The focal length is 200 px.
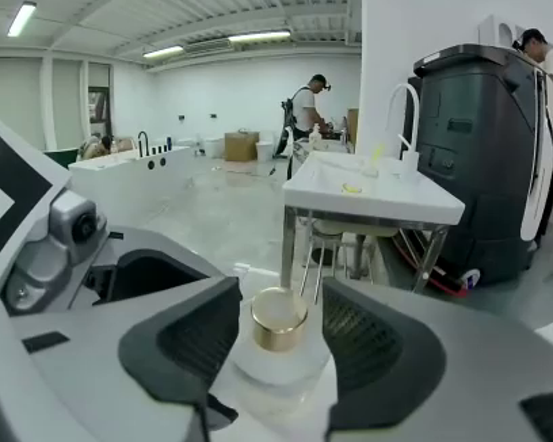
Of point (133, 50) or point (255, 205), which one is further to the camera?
point (133, 50)

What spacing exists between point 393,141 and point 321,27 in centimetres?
367.1

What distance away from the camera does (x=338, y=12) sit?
2.084 meters

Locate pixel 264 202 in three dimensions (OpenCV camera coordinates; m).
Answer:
(-0.146, -0.228, 2.602)

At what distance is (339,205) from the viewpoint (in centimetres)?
50.3

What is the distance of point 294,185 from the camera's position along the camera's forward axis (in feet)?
1.792

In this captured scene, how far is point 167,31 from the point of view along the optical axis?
2.779 meters

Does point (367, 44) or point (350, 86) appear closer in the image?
point (367, 44)

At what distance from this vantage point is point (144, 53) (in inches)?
126.19

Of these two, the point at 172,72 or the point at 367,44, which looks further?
the point at 172,72

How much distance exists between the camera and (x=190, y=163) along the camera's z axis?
2.857 meters

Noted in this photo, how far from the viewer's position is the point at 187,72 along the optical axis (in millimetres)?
4235

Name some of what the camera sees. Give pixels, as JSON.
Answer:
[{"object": "gold cap", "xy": [279, 320]}]

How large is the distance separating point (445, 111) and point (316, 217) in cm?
77.2

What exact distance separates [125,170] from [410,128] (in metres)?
2.485

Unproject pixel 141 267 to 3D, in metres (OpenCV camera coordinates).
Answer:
(-0.102, 0.039, 0.143)

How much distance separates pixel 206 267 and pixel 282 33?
4124 mm

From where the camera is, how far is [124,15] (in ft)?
6.206
